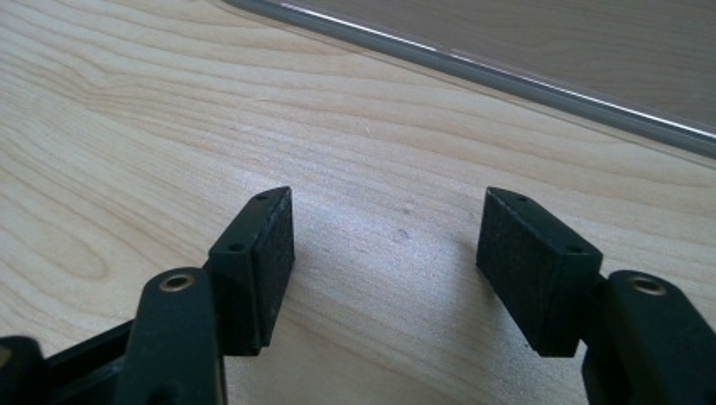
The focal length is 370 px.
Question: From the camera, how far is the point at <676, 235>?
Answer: 0.11 m

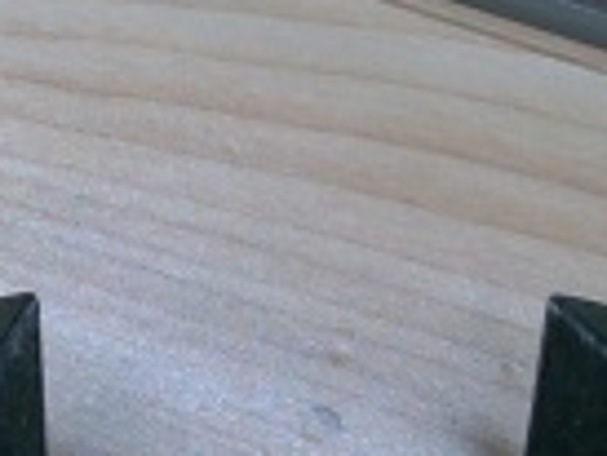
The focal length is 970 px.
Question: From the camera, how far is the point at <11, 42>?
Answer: 0.14 m

